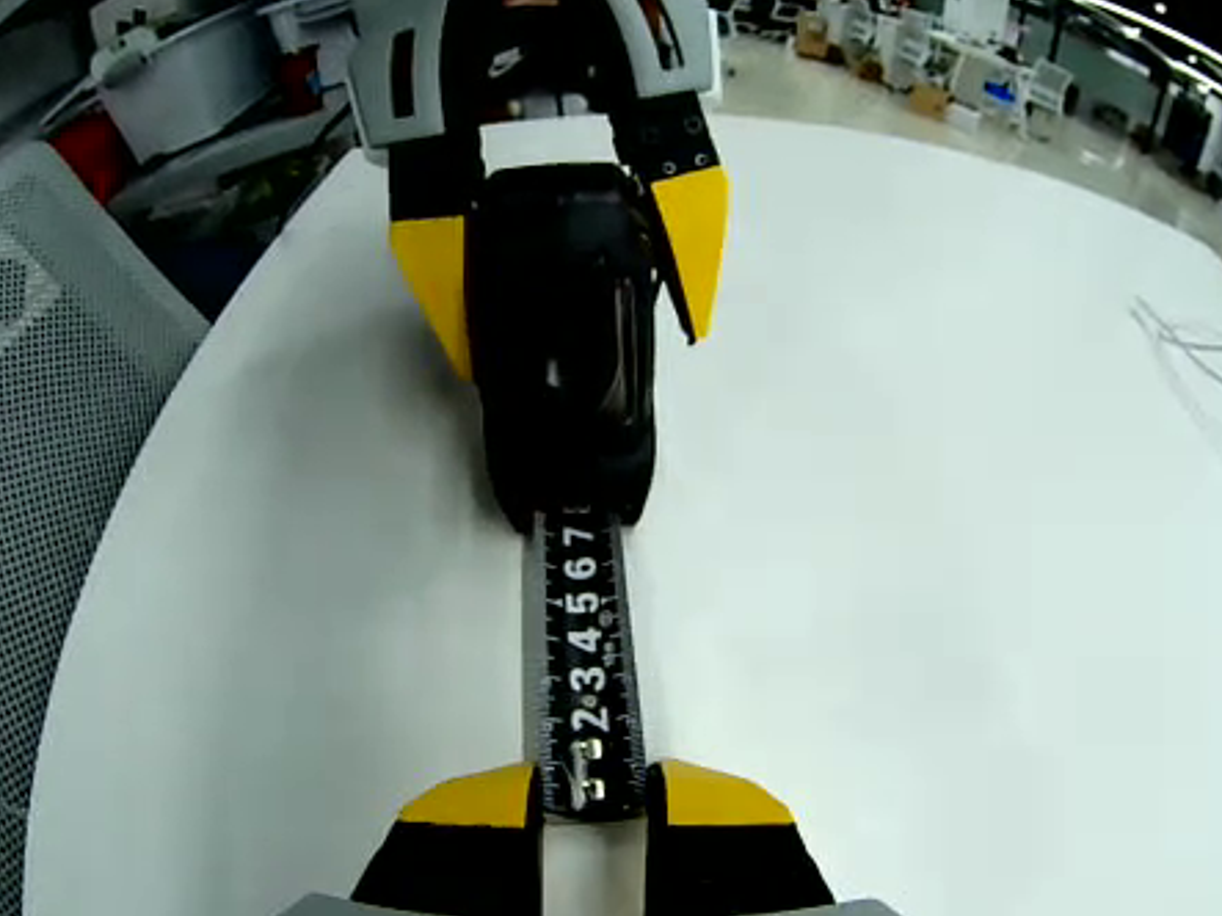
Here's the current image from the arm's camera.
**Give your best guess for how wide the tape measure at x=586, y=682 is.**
2.3 cm

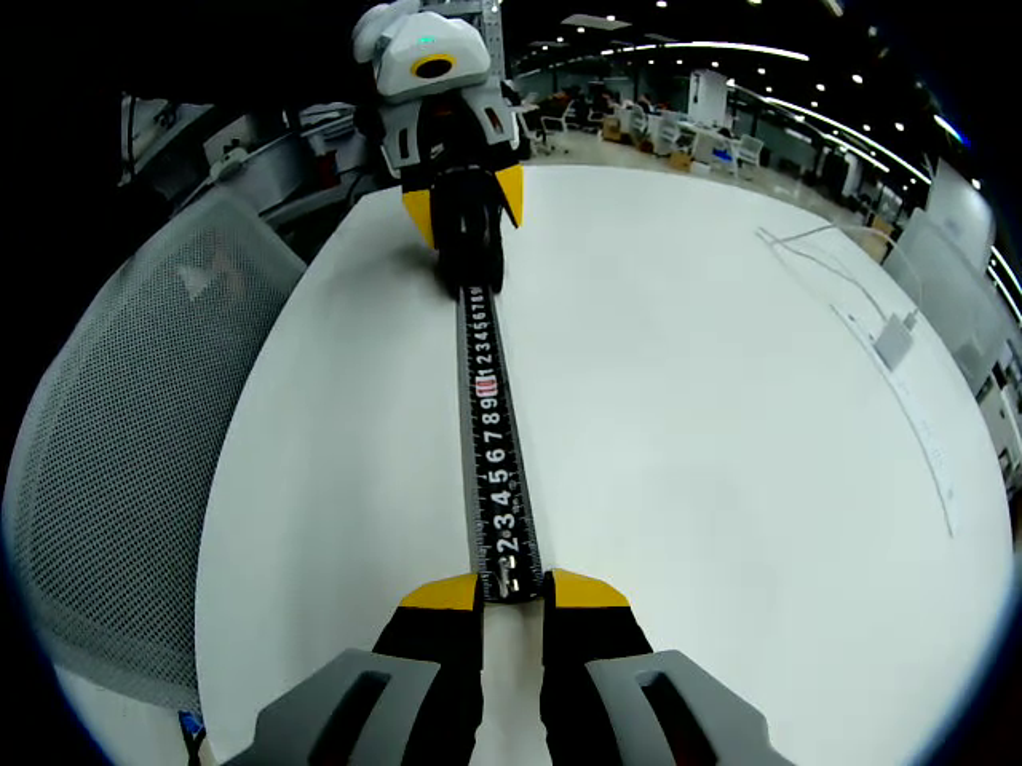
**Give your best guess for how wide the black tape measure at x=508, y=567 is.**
2.4 cm

